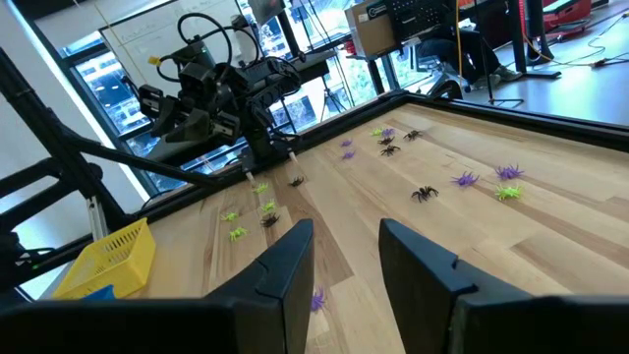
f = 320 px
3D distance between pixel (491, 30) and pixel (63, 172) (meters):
3.554
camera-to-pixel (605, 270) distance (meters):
0.241
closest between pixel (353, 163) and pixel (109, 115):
pixel (353, 163)
